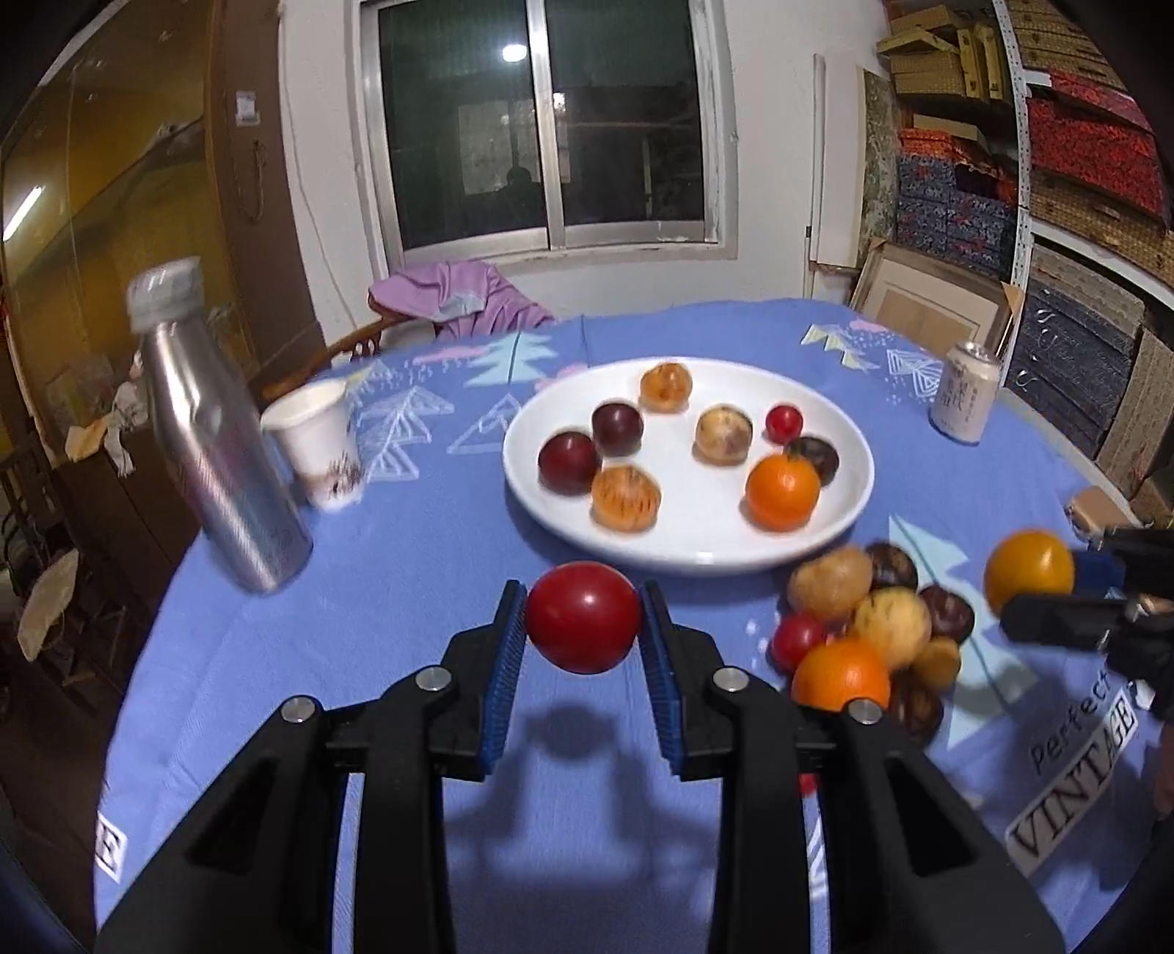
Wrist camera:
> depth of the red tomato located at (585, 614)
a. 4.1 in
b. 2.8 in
a.
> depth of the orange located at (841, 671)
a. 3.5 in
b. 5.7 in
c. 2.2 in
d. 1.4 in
b.
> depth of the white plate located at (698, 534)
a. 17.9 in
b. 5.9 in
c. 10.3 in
c.
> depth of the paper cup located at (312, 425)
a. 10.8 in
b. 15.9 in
a.
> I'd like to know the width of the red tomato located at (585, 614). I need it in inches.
1.1 in
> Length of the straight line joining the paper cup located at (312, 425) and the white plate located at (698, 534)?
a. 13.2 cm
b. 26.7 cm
b.
